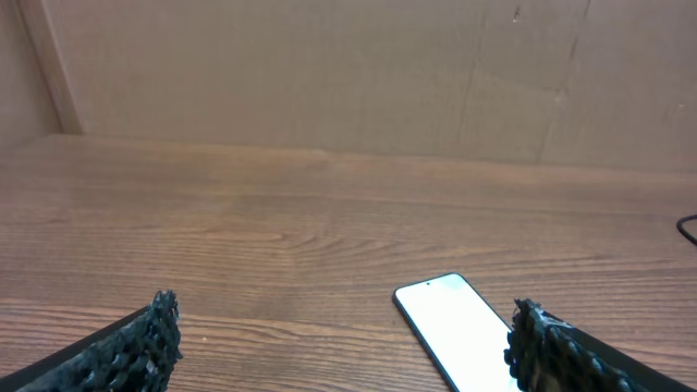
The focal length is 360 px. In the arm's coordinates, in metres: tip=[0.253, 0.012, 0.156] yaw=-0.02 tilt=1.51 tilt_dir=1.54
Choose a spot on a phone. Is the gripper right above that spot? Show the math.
Phone: at (452, 326)
Where the gripper would land: below the picture
Error right in the picture ≈ 0.096 m
Error up in the picture ≈ 0.135 m
Picture right, in the arm's axes = (cos(yaw), sin(yaw)) = (cos(-0.02), sin(-0.02)) = (1.000, -0.020)
Picture up, in the arm's axes = (-sin(yaw), cos(yaw)) = (0.020, 1.000)
Move = error right · picture right + error up · picture up = 0.096 · (1.000, -0.020) + 0.135 · (0.020, 1.000) = (0.099, 0.133) m
Target = tip + move = (0.253, 0.012) + (0.099, 0.133) = (0.352, 0.145) m
Length of the move = √(0.099² + 0.133²) = 0.166 m
Lined up (within 0.02 m)? 0.166 ≥ 0.02, so no
